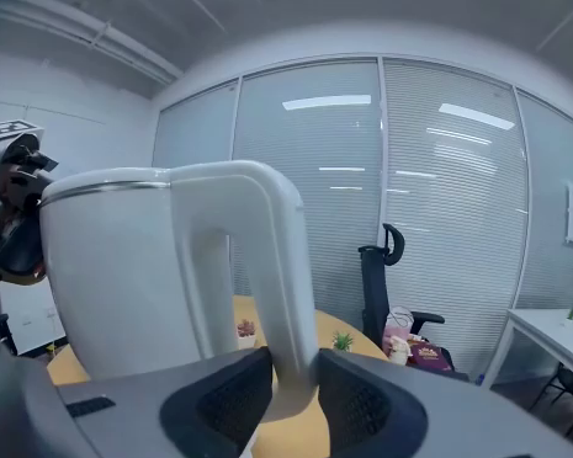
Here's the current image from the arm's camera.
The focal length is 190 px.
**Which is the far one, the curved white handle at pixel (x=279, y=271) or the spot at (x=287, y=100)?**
spot at (x=287, y=100)

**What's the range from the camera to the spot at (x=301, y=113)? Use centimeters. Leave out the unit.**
119.8

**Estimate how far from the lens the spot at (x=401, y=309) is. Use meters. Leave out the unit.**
0.789

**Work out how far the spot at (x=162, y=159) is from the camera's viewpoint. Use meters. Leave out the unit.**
1.665

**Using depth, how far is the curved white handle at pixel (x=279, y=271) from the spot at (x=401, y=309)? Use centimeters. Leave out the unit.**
99.6

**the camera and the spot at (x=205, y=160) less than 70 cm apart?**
no

